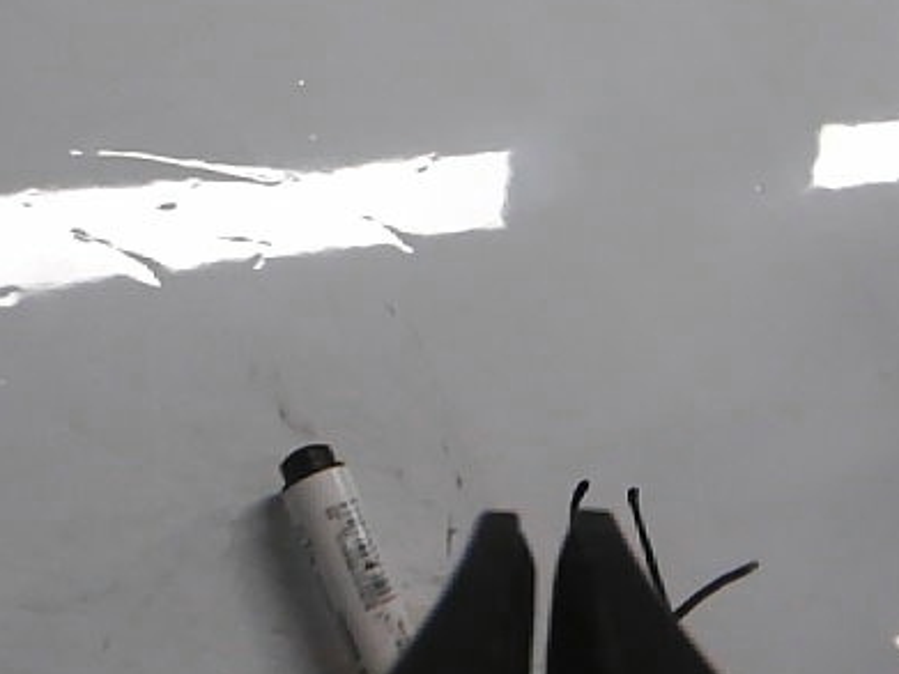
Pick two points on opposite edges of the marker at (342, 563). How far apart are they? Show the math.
True size ≈ 1.4 cm
Endpoints: (317, 575), (376, 549)
Size in pixels = sqrt((376 - 317)^2 + (575 - 549)^2) = 64 px
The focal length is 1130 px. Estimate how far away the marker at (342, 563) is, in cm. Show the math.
Distance from the camera = focal length * true size / size in pixels = 1130 * 1.4 / 64 = 24.7 cm
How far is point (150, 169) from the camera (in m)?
0.296
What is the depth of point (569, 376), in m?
0.330
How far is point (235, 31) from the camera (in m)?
0.322
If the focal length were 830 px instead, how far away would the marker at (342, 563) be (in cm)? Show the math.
Distance from the camera = focal length * true size / size in pixels = 830 * 1.4 / 64 = 18.2 cm
